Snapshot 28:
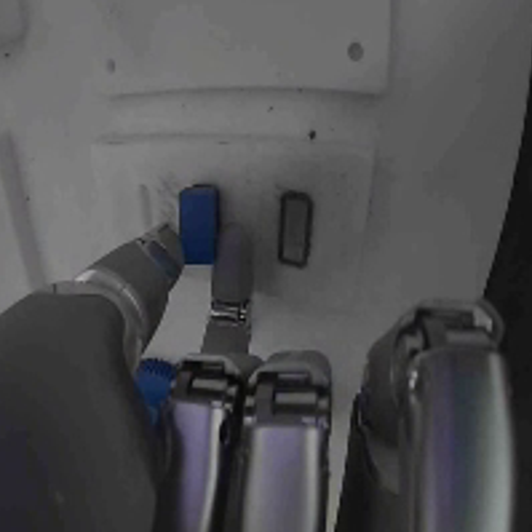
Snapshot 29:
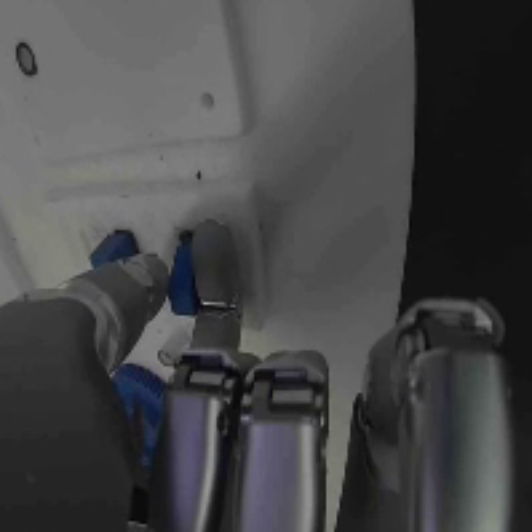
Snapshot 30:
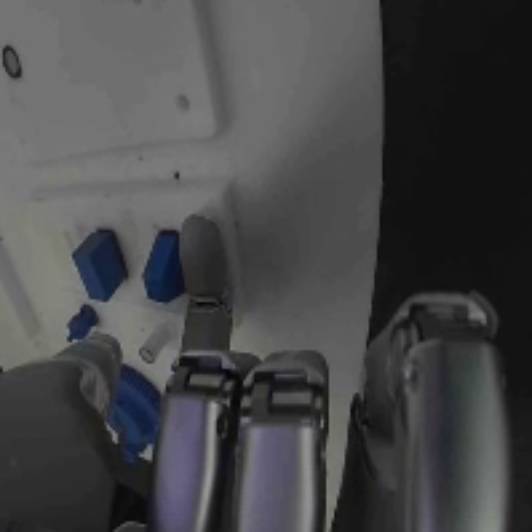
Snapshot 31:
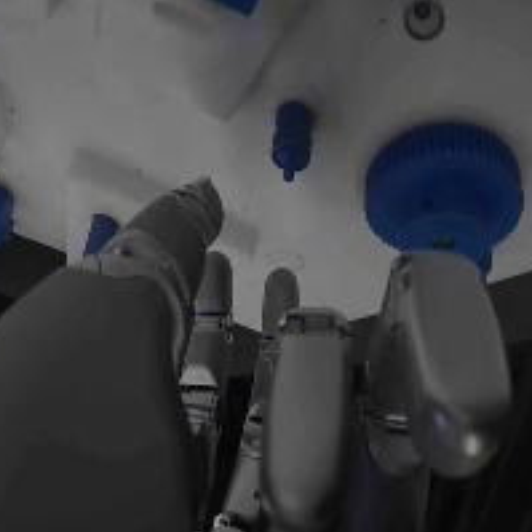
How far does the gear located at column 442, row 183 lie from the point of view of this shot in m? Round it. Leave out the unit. 0.12
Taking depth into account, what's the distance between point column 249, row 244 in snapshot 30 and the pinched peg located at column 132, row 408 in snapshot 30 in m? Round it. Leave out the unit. 0.13
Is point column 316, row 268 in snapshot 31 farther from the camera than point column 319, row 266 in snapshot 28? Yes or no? Yes
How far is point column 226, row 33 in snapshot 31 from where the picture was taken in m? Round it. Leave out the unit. 0.09
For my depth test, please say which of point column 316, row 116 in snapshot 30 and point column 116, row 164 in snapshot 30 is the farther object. point column 116, row 164 in snapshot 30
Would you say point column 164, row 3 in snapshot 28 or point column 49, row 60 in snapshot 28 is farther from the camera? point column 49, row 60 in snapshot 28
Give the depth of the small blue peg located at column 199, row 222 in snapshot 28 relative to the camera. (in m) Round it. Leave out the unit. 0.13
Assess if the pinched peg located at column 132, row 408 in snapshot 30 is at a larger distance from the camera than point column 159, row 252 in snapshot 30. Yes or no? Yes
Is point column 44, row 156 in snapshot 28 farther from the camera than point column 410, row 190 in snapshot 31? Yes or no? Yes
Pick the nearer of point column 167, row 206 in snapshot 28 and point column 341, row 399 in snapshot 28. point column 167, row 206 in snapshot 28
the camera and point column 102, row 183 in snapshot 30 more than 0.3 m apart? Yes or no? No
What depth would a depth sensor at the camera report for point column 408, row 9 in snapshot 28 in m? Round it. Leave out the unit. 0.11
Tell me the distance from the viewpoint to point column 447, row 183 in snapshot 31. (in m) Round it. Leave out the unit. 0.12
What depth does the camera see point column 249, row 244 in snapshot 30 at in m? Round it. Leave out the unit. 0.14
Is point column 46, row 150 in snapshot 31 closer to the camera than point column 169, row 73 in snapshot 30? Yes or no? No
